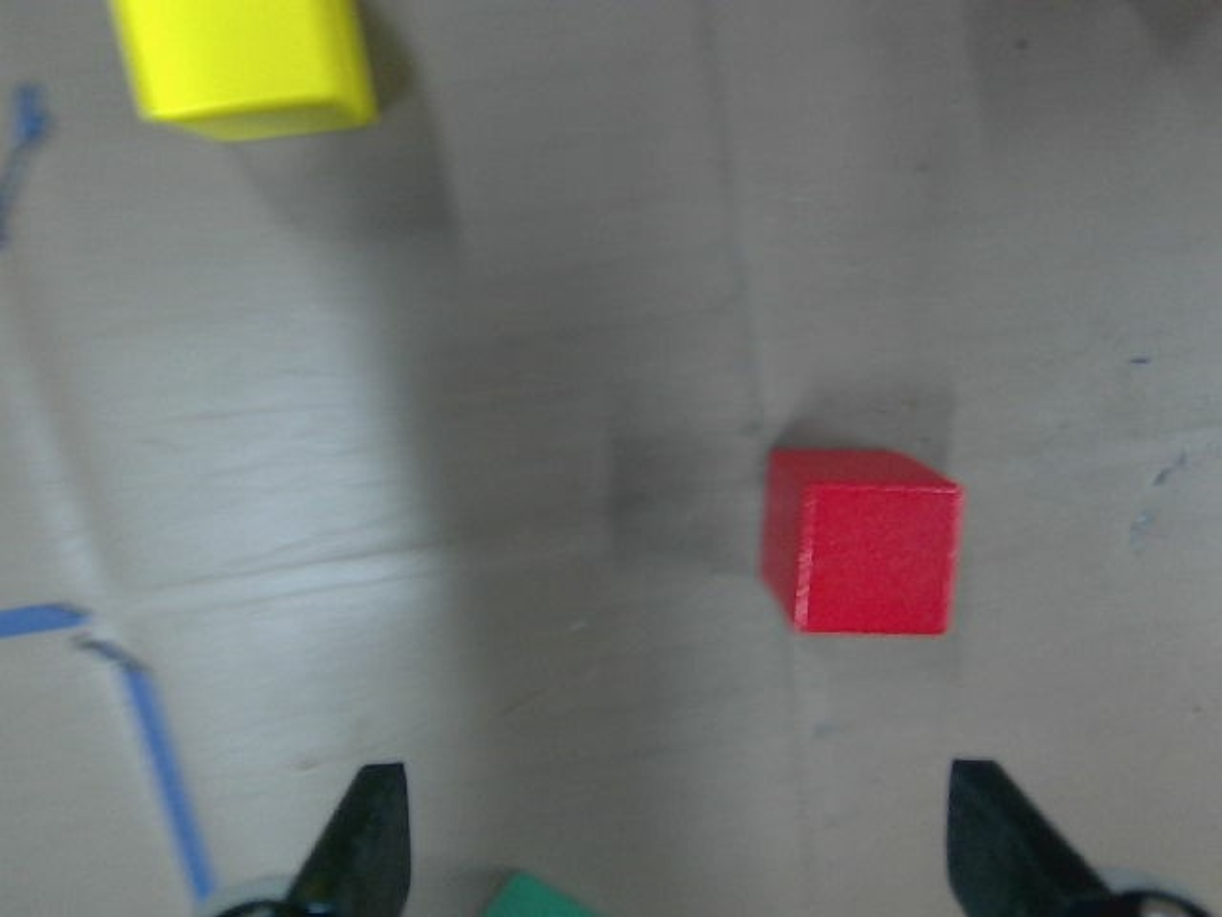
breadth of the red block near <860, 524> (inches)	2.5
